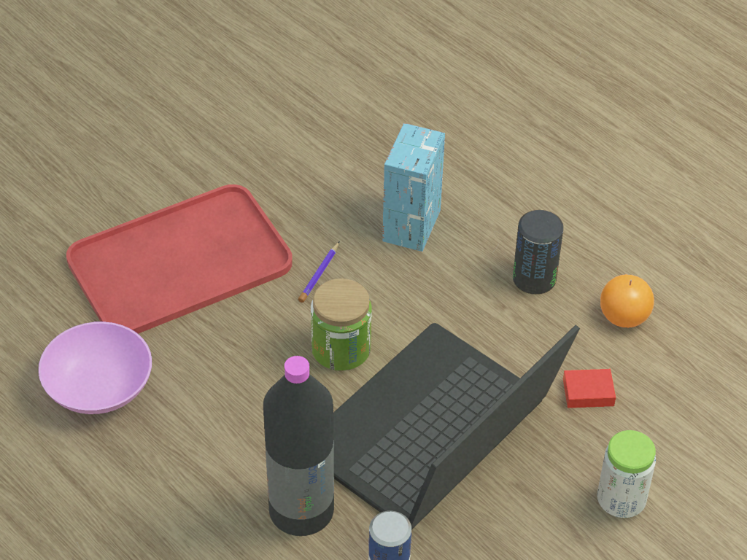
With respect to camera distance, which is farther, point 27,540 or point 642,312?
point 642,312

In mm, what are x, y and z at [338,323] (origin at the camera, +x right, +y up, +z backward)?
(-49, -60, -2458)

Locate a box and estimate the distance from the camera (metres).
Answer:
[413, 187], 2.594 metres

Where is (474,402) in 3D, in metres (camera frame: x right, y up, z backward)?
(0.142, -0.173, -2.488)

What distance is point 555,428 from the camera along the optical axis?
2477mm

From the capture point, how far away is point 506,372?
252.6 centimetres

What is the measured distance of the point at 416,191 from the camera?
2599mm

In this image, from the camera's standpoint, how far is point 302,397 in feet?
7.096

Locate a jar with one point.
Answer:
(626, 474)

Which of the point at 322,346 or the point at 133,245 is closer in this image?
the point at 322,346

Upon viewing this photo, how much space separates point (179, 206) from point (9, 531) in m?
0.616

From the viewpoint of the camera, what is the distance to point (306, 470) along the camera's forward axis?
2242mm

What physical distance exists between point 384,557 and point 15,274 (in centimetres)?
79.0

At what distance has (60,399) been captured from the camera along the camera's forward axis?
8.114 feet

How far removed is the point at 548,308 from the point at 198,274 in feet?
1.730

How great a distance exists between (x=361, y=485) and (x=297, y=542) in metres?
0.120

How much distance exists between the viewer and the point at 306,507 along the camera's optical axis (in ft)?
7.559

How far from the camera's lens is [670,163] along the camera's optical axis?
2824mm

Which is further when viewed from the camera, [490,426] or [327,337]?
[327,337]
